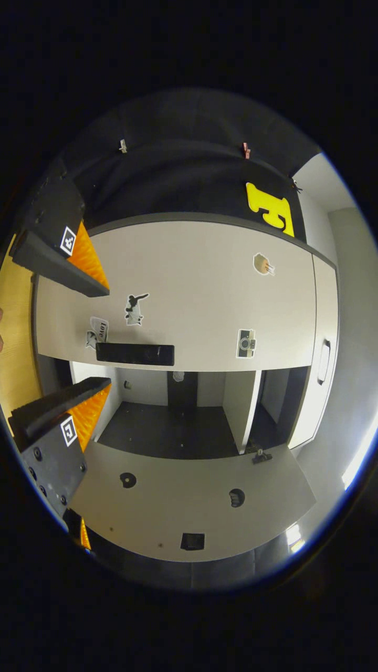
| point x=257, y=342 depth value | 10.2 inches. |
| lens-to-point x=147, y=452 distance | 13.4 inches. |
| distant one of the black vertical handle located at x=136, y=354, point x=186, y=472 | Point x=186, y=472. |
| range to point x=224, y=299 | 9.8 inches. |
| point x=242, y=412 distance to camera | 14.6 inches. |
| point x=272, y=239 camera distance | 9.3 inches. |
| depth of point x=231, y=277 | 9.6 inches. |
